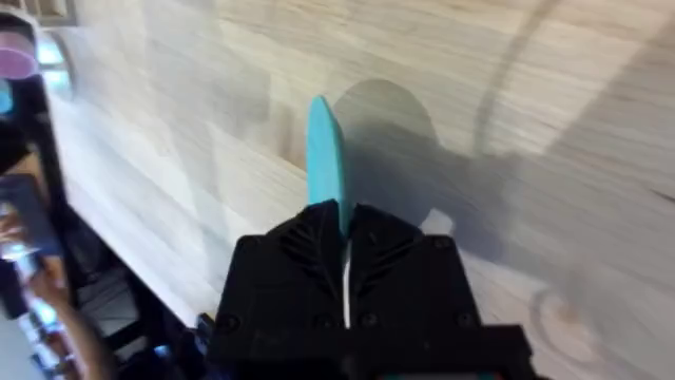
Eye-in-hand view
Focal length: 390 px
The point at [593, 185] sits 191 millimeters from the camera.
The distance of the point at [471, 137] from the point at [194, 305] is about 468 millimeters.
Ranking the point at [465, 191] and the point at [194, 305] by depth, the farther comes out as the point at [194, 305].
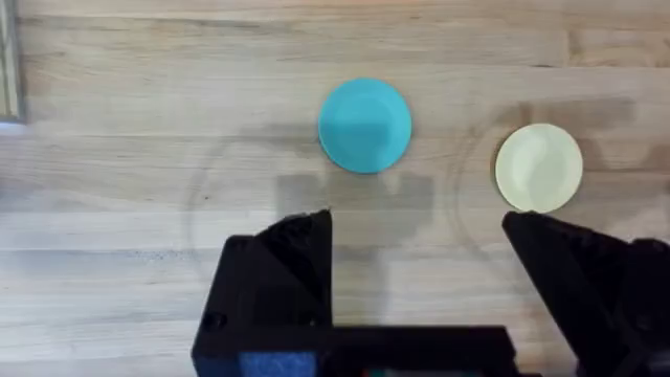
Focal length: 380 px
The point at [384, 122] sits 474 millimeters from the camera.
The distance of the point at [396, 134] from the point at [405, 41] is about 116 millimeters.
